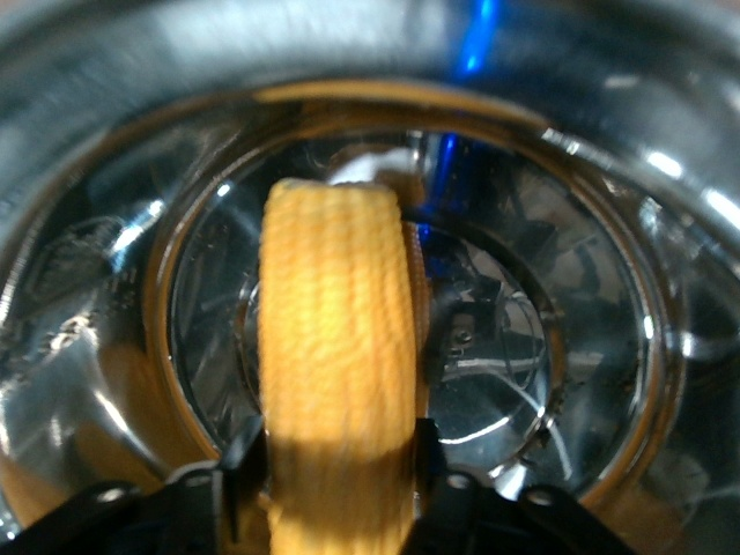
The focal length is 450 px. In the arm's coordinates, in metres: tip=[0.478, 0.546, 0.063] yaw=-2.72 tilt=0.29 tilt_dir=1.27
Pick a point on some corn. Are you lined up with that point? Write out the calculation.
Corn: at (338, 353)
Where the gripper would land: (343, 442)
Offset right in the picture ≈ 0.004 m
Offset up in the picture ≈ 0.046 m
Picture right, in the arm's axes = (cos(yaw), sin(yaw)) = (cos(-2.72), sin(-2.72)) = (-0.912, -0.409)
Picture up, in the arm's axes = (-sin(yaw), cos(yaw)) = (0.409, -0.912)
Move = offset right · picture right + offset up · picture up = 0.004 · (-0.912, -0.409) + 0.046 · (0.409, -0.912) = (0.015, -0.044) m
Target = tip + move = (0.478, 0.546) + (0.015, -0.044) = (0.493, 0.502) m
Distance to move = √(0.015² + (-0.044)²) = 0.046 m
Lined up (within 0.02 m)? 0.046 ≥ 0.02, so no
